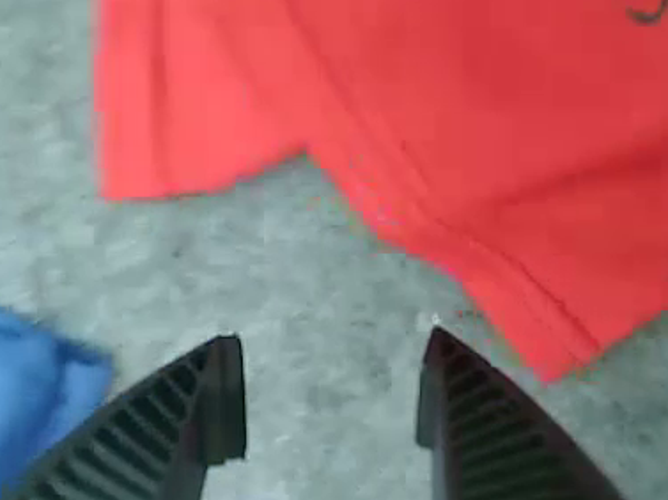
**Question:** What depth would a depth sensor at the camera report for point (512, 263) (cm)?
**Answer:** About 21.7 centimetres from the camera.

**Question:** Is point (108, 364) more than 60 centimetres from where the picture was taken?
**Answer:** No.

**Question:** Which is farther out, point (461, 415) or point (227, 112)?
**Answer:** Point (227, 112), I'd say.

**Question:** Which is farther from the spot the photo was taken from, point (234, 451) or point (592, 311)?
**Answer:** It's point (592, 311).

